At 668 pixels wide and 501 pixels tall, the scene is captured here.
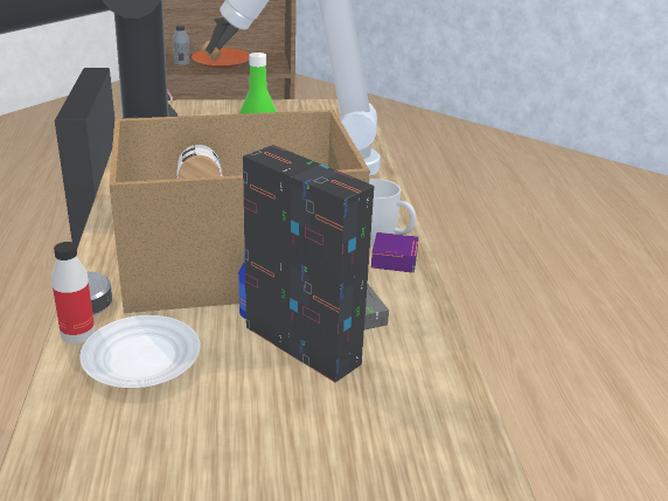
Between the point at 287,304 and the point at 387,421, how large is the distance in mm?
210

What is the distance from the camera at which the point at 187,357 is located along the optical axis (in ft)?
3.628

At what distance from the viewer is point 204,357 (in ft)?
3.701

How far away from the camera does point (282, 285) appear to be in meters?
1.095

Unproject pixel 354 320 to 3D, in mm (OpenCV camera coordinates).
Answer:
(27, 95, 1070)

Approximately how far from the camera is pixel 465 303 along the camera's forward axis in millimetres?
2584

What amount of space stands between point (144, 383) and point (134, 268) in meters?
0.203

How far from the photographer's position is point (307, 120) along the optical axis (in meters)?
1.387

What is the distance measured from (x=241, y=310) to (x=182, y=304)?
3.73 inches

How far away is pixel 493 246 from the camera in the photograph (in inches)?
114.57

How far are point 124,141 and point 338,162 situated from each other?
0.368 meters

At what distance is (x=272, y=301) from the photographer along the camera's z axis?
3.686 feet

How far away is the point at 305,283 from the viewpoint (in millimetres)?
1058

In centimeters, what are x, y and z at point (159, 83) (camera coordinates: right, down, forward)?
(-30.6, -29.3, 136.8)

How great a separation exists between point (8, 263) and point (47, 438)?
1876mm

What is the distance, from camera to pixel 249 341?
1166 mm

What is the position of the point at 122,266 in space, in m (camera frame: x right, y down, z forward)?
(-0.318, 0.025, 1.173)
